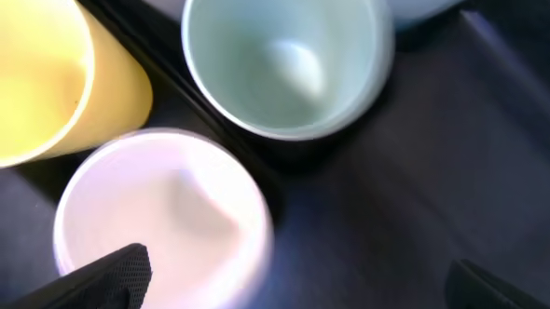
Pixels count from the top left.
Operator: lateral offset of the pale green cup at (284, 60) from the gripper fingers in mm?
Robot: Best guess: 11 mm to the left.
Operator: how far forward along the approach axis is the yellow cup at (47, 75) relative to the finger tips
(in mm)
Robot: Roughly 99 mm.
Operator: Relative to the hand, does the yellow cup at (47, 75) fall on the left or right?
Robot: Left, I think.
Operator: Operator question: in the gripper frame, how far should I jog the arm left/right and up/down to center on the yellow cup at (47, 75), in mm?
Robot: Shift 142 mm to the left and 38 mm up.
